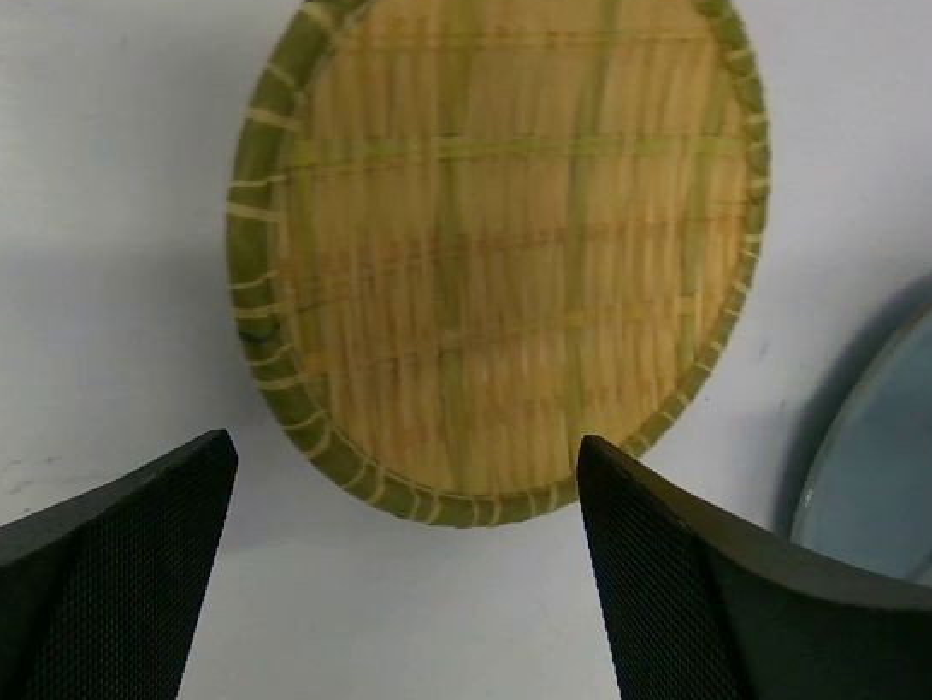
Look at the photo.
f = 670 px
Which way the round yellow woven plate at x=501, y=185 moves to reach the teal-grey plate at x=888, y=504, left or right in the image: right.
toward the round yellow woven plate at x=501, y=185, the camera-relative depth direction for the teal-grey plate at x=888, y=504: closer
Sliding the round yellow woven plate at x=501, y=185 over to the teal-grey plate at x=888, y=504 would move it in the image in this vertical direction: down.
